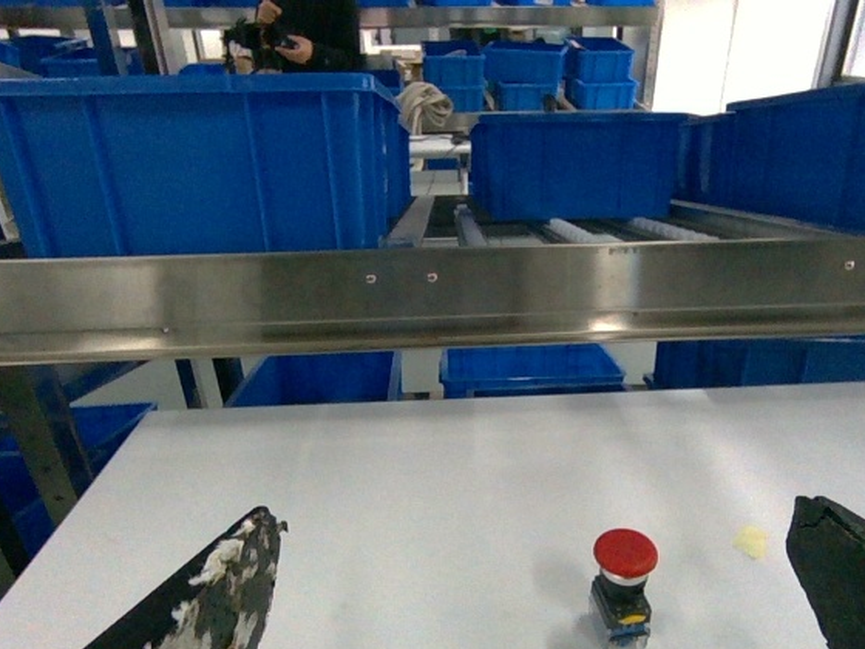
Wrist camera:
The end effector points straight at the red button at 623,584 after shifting 7.1 cm to the right and 21.5 cm down.
